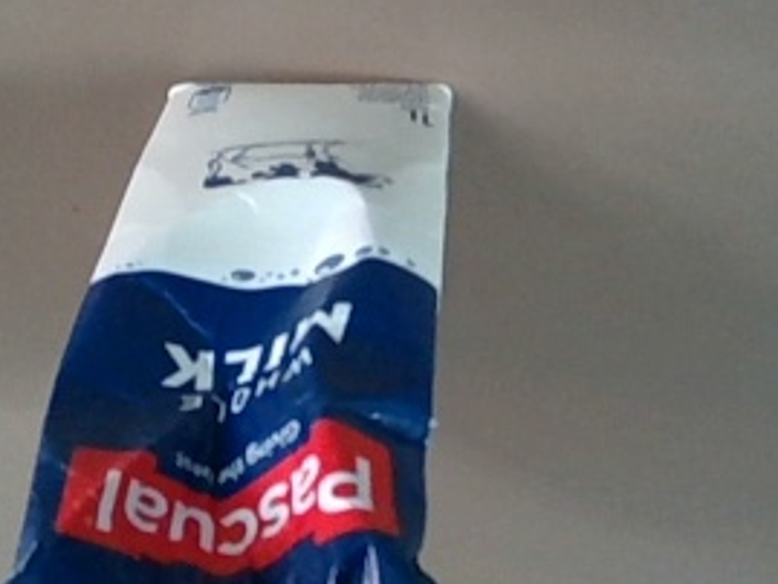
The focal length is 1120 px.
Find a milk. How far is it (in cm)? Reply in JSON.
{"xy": [253, 438], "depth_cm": 16.8}
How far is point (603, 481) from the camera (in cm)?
34.9
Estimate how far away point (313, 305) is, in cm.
18.8
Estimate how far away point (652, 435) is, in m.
0.339
